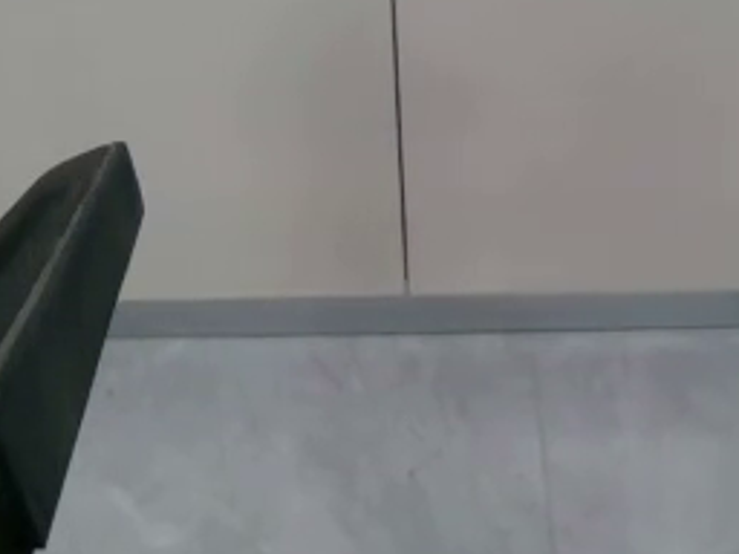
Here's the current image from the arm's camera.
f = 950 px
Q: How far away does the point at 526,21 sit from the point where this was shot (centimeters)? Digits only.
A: 69.4
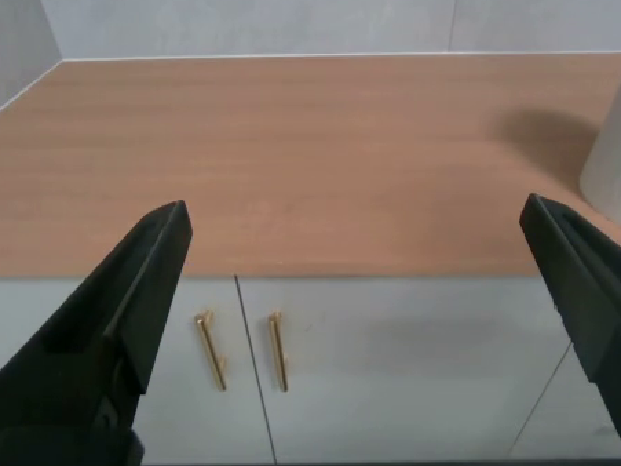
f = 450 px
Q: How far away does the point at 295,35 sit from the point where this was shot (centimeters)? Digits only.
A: 89.1
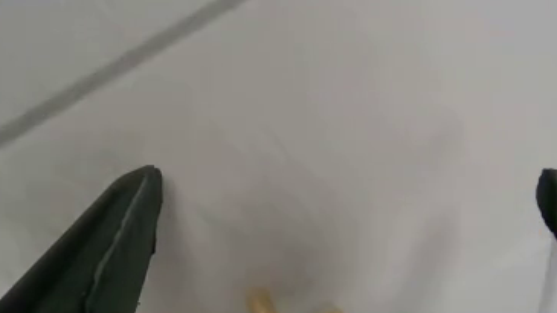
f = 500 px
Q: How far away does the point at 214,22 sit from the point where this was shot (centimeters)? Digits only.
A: 15.4
